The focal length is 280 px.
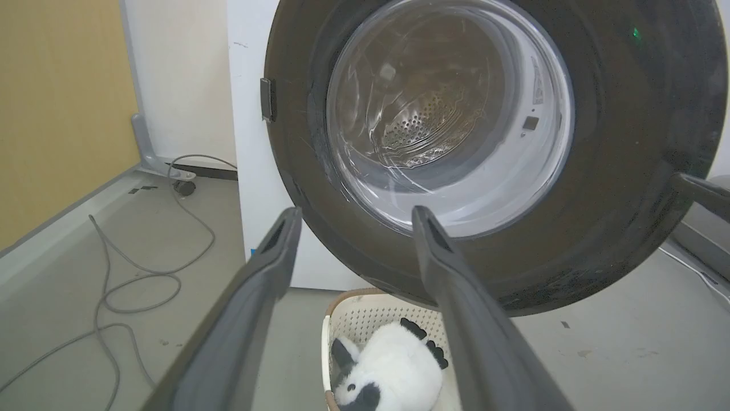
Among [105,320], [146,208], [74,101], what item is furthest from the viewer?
[146,208]

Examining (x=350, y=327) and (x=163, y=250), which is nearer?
(x=350, y=327)

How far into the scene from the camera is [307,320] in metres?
0.643

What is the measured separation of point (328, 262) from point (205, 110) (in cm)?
75.2

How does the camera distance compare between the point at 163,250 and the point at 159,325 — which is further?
the point at 163,250

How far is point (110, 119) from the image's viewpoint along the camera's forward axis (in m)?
0.829

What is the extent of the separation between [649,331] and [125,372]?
4.181 ft

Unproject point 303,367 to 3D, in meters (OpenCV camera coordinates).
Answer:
(-0.121, 0.337, 0.554)

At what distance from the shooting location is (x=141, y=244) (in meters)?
0.772

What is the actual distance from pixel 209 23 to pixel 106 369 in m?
0.932

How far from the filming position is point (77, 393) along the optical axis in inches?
17.78

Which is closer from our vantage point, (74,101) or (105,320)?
(105,320)

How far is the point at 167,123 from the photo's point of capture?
0.997 metres

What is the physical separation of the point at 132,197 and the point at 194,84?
0.444 meters

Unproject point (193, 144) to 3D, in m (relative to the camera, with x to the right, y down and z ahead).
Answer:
(-0.643, -0.209, 1.041)

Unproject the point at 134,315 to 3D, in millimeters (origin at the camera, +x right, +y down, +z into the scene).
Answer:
(-503, 256, 595)

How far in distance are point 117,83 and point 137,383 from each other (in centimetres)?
85.7

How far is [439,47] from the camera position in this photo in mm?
431

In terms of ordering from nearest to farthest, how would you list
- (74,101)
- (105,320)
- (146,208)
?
(105,320)
(74,101)
(146,208)

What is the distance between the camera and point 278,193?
1.747 ft

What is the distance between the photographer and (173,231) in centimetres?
83.2

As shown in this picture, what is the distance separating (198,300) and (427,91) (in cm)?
67.7

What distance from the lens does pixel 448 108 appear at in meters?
0.495
